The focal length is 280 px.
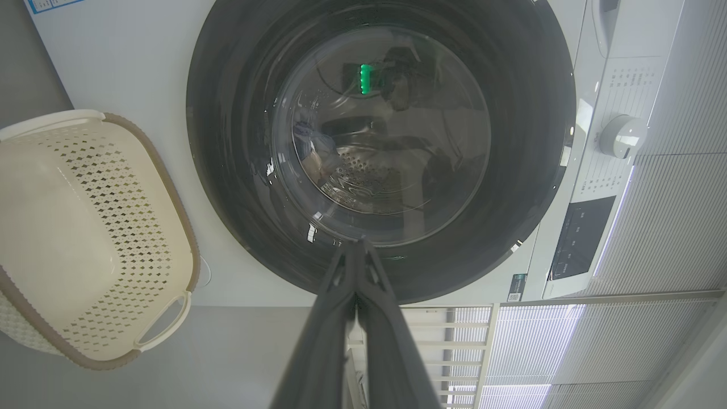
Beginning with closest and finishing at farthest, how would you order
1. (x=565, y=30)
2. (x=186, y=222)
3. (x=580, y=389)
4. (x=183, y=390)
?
(x=565, y=30)
(x=186, y=222)
(x=183, y=390)
(x=580, y=389)

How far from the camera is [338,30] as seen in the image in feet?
1.046

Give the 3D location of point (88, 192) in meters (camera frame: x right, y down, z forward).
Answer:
(-0.447, -0.045, 0.424)

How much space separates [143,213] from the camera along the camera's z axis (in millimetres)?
449

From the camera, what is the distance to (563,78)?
29.3 centimetres

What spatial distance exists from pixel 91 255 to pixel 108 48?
1.056ft

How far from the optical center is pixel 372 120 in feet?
1.226

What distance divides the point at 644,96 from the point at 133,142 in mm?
702

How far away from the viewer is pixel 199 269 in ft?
1.577

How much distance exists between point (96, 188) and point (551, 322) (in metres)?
1.102

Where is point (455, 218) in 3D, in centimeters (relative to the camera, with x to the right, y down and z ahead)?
(13.3, -0.2, 41.1)

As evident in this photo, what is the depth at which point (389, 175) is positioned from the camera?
40.8 centimetres

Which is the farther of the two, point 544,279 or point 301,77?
point 544,279

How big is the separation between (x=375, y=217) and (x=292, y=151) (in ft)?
0.522

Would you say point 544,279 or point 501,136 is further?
point 544,279

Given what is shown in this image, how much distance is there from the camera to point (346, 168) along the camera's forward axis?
41.0 cm

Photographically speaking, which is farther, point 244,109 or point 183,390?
point 183,390

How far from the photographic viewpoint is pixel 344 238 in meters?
0.443

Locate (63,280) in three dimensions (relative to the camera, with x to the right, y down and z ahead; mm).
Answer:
(-455, 91, 391)

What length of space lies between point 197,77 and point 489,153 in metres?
0.381

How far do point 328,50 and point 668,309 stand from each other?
1.086 m

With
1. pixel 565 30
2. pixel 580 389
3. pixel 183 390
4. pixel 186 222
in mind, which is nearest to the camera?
pixel 565 30

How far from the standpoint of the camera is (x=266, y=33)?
309 millimetres
